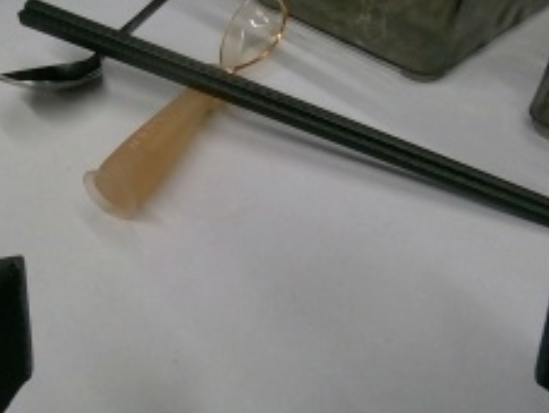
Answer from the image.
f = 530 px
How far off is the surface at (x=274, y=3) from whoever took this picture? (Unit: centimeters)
26.6 centimeters
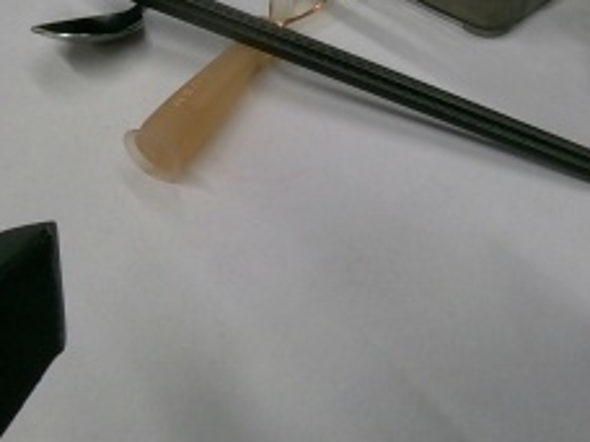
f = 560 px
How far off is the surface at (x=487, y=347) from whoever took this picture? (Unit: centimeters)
14.0 centimeters
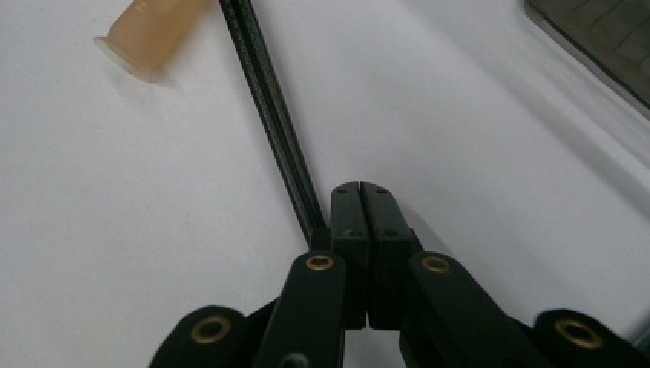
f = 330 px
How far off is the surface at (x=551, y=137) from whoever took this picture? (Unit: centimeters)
11.8 centimeters
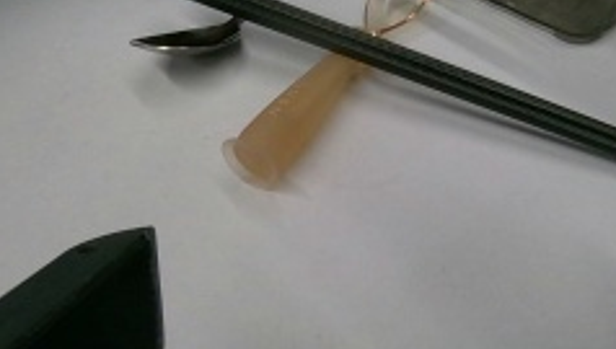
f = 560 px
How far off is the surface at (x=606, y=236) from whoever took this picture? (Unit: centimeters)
15.0 centimeters
